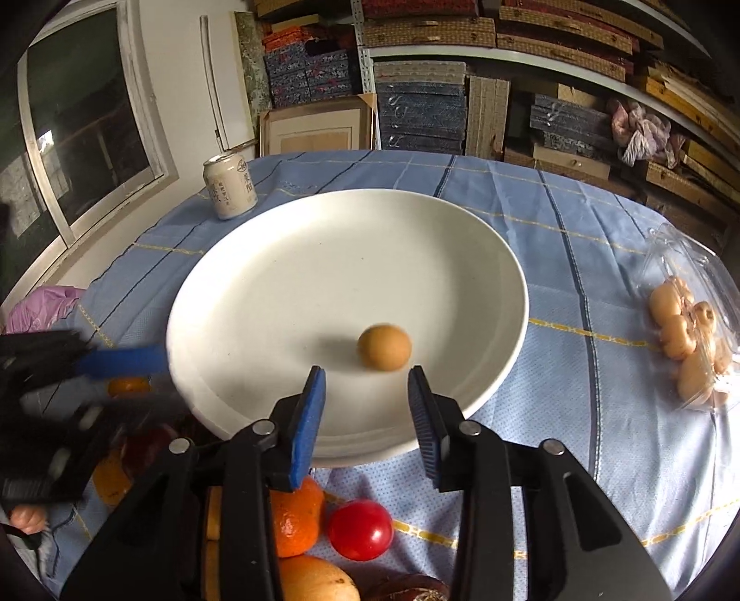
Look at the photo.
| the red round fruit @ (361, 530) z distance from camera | 0.089 m |
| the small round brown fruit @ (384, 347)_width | 0.031 m |
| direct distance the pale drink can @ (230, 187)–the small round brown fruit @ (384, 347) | 0.314 m |
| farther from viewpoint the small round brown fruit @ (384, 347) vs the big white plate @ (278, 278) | the big white plate |
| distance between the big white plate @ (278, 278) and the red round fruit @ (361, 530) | 0.204 m |
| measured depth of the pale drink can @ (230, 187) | 0.327 m |
